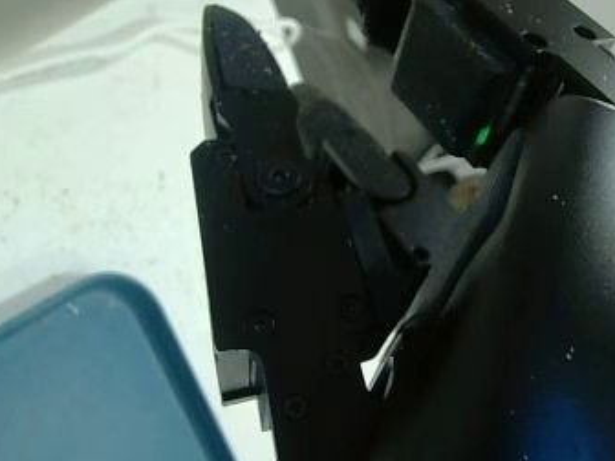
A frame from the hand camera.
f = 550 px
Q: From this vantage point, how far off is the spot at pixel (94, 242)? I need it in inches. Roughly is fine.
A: The spot at pixel (94, 242) sits about 11 inches away.
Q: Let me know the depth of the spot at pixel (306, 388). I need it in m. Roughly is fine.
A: The spot at pixel (306, 388) sits about 0.07 meters away.
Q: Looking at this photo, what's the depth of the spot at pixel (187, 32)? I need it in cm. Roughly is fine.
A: Approximately 38 centimeters.
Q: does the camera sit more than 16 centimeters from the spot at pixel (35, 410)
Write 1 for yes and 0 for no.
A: 1
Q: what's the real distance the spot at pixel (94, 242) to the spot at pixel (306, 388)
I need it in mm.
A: approx 234 millimeters
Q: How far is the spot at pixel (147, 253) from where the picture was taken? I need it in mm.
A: 310 millimeters.
